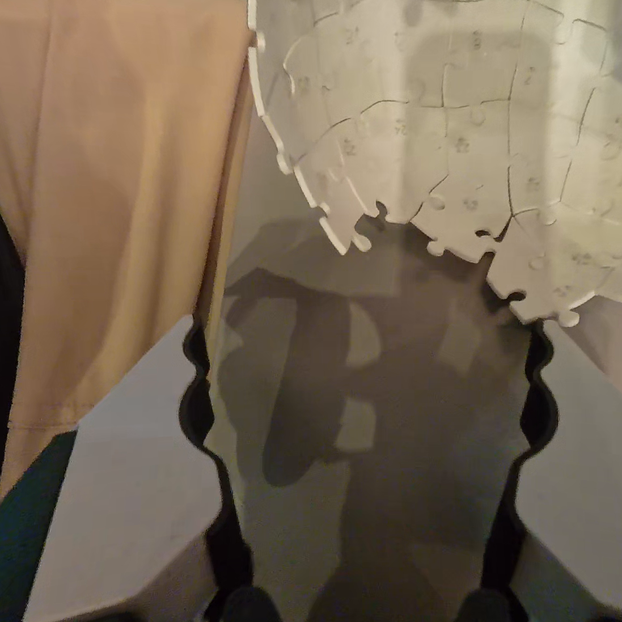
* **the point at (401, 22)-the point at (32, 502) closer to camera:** point at (32, 502)
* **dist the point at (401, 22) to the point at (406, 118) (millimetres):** 26
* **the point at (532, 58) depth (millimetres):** 143
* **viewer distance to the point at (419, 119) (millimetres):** 155
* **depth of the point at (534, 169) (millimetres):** 151
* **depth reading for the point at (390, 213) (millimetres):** 157
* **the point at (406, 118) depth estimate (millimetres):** 154
